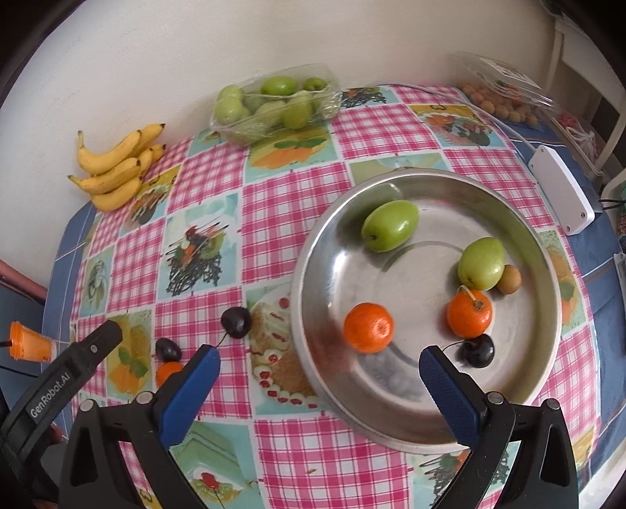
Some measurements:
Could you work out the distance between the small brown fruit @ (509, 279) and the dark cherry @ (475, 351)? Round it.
Estimated: 7 cm.
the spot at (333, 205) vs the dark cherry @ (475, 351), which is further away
That would be the spot at (333, 205).
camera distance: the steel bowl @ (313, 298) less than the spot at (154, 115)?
Yep.
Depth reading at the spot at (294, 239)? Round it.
Looks like 23 cm.
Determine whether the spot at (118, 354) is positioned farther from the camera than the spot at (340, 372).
Yep.
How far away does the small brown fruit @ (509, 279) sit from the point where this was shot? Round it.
Roughly 16 cm.
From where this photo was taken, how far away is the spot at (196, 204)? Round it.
That's 27 cm.
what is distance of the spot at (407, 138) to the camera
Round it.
Estimated at 25 cm.
